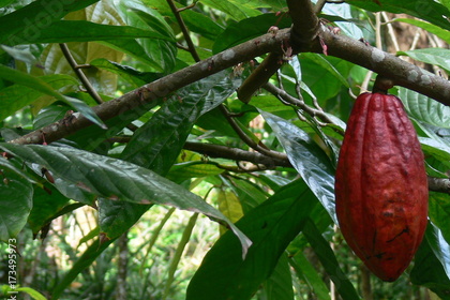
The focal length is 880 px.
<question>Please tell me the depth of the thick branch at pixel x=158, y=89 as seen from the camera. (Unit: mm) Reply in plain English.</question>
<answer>The thick branch at pixel x=158, y=89 sits 841 millimetres from the camera.</answer>
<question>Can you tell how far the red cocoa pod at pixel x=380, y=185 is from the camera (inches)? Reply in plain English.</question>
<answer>In this image, the depth of the red cocoa pod at pixel x=380, y=185 is roughly 31.0 inches.</answer>
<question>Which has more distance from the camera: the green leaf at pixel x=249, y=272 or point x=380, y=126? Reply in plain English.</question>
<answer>Comparing point x=380, y=126 with the green leaf at pixel x=249, y=272, the object at greater depth is the green leaf at pixel x=249, y=272.</answer>
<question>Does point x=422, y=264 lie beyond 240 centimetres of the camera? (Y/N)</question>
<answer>N.</answer>
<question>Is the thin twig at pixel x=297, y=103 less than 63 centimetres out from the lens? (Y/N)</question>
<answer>N.</answer>
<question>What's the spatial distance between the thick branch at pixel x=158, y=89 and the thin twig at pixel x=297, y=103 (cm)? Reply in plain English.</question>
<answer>In the real scene, the thick branch at pixel x=158, y=89 and the thin twig at pixel x=297, y=103 are separated by 24.6 centimetres, point to point.</answer>
